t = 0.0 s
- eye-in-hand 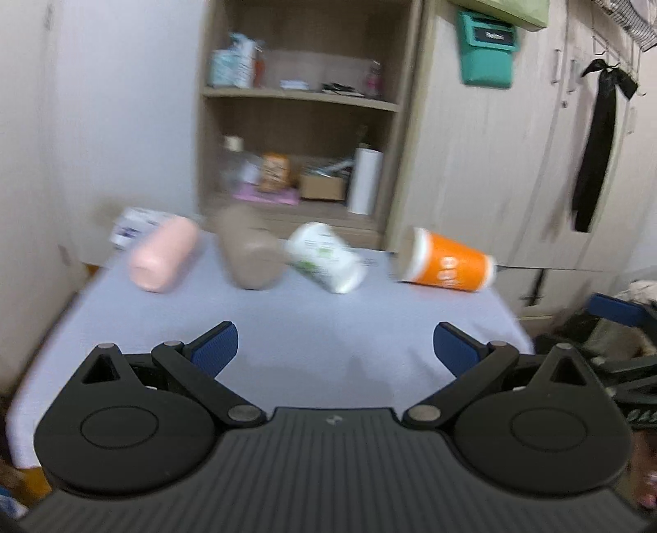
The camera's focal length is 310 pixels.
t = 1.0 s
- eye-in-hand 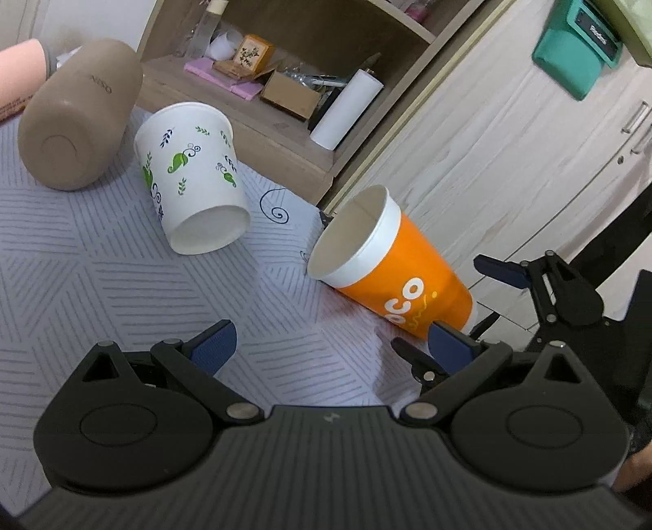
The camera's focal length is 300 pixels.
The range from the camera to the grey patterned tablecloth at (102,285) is 12.9 cm.
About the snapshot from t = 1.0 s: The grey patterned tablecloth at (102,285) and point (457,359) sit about 17.8 cm from each other.
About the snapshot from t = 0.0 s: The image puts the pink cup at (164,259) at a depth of 31.8 cm.
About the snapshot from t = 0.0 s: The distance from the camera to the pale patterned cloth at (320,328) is 32.9 cm.
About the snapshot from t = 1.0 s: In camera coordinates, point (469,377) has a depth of 7.1 cm.
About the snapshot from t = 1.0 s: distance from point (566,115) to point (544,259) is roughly 39.4 cm
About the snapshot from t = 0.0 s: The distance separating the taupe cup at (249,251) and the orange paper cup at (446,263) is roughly 25.0 cm.
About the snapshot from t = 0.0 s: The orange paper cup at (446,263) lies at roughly 38.8 cm from the camera.
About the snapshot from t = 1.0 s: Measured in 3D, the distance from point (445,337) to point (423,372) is 6.6 cm.
